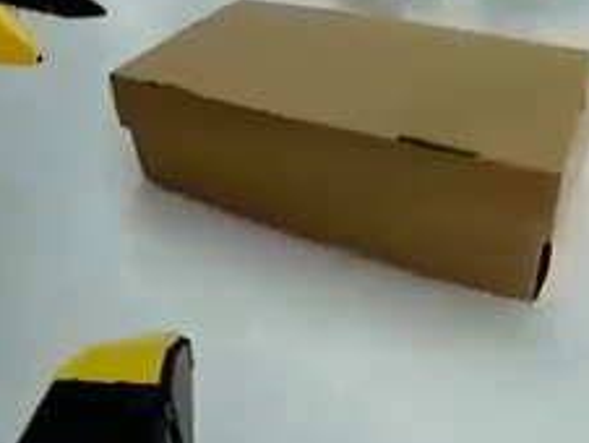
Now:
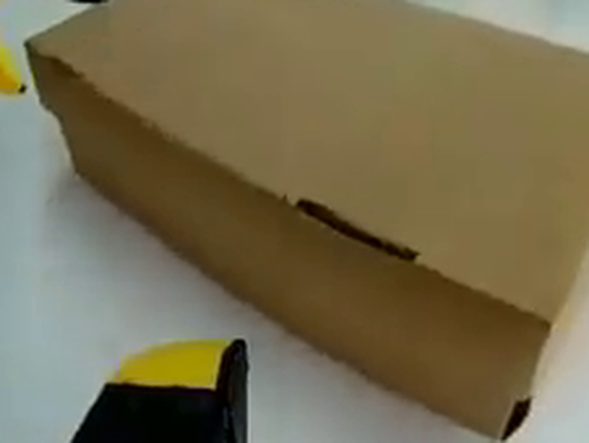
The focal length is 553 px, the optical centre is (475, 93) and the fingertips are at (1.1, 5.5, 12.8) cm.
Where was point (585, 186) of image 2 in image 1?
[560, 112]
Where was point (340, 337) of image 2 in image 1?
[393, 247]
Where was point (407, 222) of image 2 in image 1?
[459, 139]
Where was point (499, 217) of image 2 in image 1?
[514, 131]
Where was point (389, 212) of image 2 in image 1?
[446, 135]
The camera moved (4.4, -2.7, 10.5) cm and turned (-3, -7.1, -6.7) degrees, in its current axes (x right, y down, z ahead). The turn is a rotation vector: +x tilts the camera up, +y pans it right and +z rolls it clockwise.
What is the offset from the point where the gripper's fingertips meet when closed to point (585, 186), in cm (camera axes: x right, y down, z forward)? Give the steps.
In image 1: (560, 112)
Lens distortion: small
Without the rotation = (560, 112) rotated by (3, 7.1, 6.7) degrees = (630, 97)
Disparity in y = 97 − 186 = -89 px
Pixels from centre = 97 − 93 = 4 px
Depth = (focal length × move down − pixels from centre × move ahead) ÷ disparity = (553 × (-2.7) − 4 × 10.5) ÷ (-89) = (-1493.1 − 42) ÷ (-89) = -1535.1 ÷ (-89) = 17.2 cm
Right of the camera = (x − centre x) × depth ÷ focal length = (585 − 475) × 17.2 ÷ 553 = 3.4 cm
Down from the camera = (y − centre y) × depth ÷ focal length = (186 − 93) × 17.2 ÷ 553 = 2.9 cm
Offset = (right, down, depth) − fingertips = (3.4, 2.9, 17.2) − (1.1, 5.5, 12.8) = (2.3, -2.6, 4.4) cm
Between the fingers? no
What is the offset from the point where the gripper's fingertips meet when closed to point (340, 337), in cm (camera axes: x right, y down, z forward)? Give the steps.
In image 1: (393, 247)
Lens distortion: too large to triangulate
Estimated depth ≈ 18.9 cm
Right of the camera ≈ -5.1 cm
Down from the camera ≈ 9.2 cm
Offset = (right, down, depth) − fingertips = (-5.1, 9.2, 18.9) − (1.1, 5.5, 12.8) = (-6.2, 3.7, 6.1) cm
Between the fingers? no
